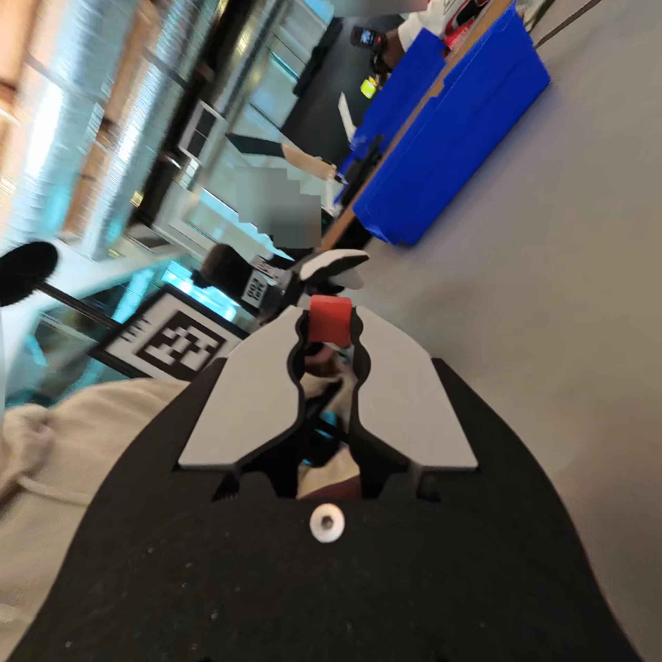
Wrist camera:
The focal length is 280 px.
Query: How far is the spot at pixel (459, 58) from where the picture was taken?
[1] 0.22 m [2] 0.64 m [3] 0.13 m [4] 0.38 m
Result: [2] 0.64 m
Query: Estimate how far from the lens the spot at pixel (101, 265) is.
[1] 3.31 m [2] 6.49 m
Result: [1] 3.31 m
Query: Which of the two, the spot at pixel (164, 72) or the spot at pixel (37, 443), is further from the camera?
[1] the spot at pixel (164, 72) [2] the spot at pixel (37, 443)
Result: [1] the spot at pixel (164, 72)
